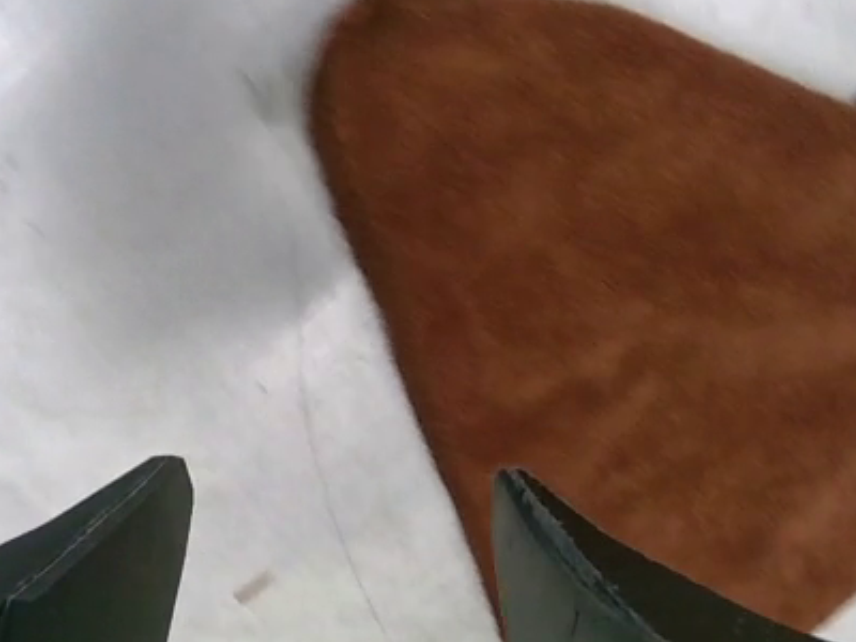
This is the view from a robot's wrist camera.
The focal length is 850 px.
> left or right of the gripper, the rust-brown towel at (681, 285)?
right
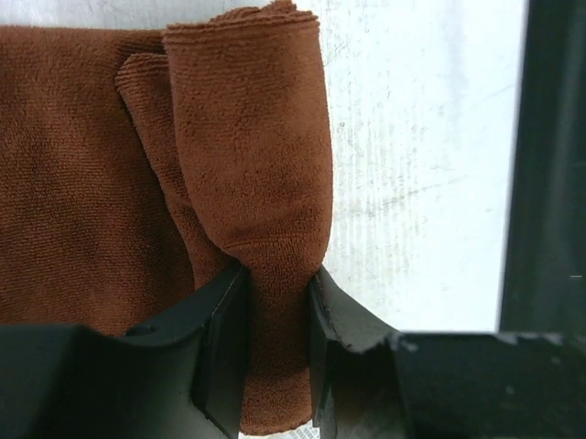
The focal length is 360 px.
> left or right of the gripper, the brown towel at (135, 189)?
left
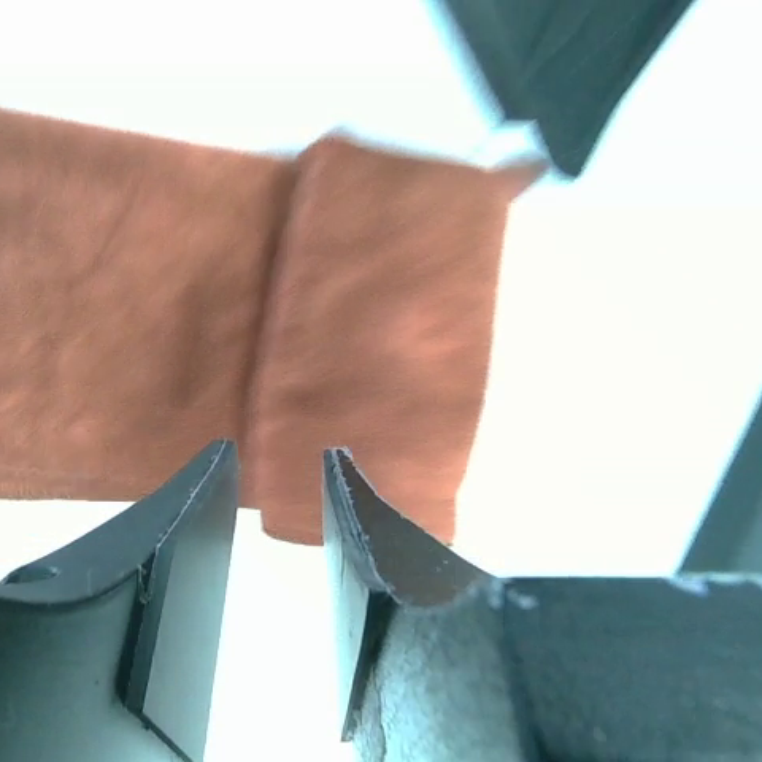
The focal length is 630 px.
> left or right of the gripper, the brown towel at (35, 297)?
left
